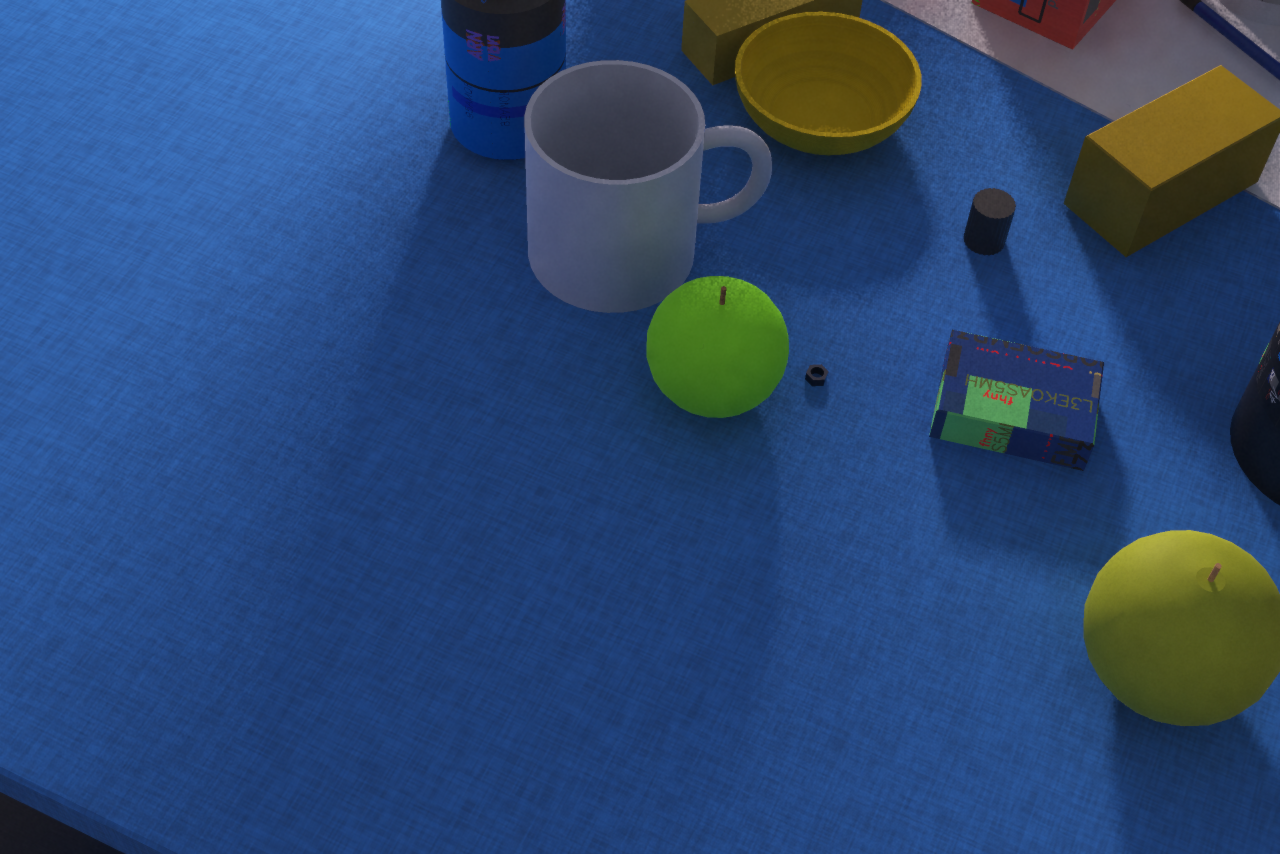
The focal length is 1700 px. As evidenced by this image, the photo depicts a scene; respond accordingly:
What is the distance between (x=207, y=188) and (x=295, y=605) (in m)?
0.265

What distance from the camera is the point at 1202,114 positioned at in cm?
88.0

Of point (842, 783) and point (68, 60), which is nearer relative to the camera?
point (842, 783)

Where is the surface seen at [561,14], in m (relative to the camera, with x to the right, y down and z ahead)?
(-0.039, -0.207, 0.856)

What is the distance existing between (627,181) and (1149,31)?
1.276 ft

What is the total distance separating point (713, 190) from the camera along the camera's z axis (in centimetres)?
90.7

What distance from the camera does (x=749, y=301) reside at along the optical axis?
0.780 m

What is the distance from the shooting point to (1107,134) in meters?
0.868

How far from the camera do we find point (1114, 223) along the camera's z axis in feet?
2.884

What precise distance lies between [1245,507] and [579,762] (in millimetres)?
335

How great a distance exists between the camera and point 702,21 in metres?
0.937

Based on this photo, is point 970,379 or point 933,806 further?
point 970,379

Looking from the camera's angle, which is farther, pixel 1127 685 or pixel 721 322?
pixel 721 322

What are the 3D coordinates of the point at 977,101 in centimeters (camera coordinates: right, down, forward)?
(18.9, -18.3, 95.6)

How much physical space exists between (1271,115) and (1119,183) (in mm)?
94

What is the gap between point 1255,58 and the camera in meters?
0.979

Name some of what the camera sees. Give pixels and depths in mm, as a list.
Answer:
- block (1172, 159): 859 mm
- mug (630, 219): 800 mm

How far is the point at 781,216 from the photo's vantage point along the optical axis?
2.942 ft
